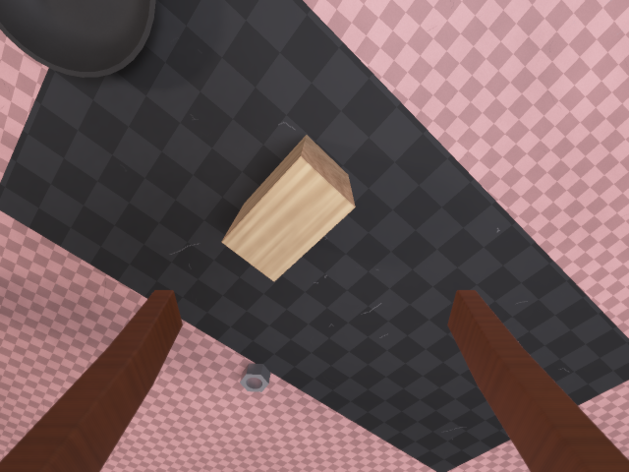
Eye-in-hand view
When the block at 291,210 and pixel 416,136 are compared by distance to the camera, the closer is the block at 291,210.
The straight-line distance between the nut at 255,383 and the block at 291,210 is 0.23 metres.
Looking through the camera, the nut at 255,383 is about 0.34 metres away.
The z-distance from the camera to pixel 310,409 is 0.37 metres.
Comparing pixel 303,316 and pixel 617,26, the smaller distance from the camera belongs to pixel 617,26.
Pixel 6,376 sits 0.36 metres from the camera.
